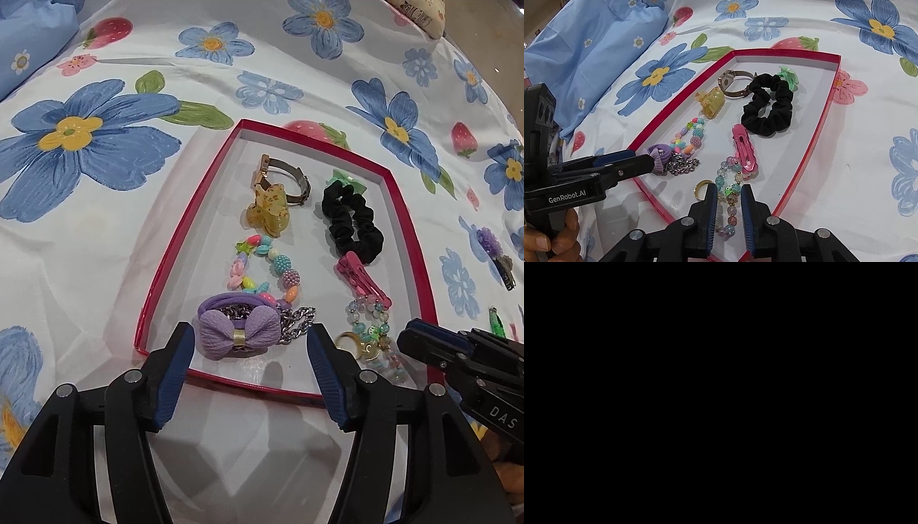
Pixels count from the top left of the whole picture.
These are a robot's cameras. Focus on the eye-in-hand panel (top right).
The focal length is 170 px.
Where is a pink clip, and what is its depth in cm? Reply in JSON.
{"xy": [744, 149], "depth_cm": 16.7}
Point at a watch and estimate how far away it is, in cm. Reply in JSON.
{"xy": [736, 84], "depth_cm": 25.8}
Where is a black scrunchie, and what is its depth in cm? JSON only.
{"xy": [770, 110], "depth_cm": 17.7}
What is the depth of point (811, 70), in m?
0.220
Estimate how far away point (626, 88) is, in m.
0.424
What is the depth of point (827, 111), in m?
0.155
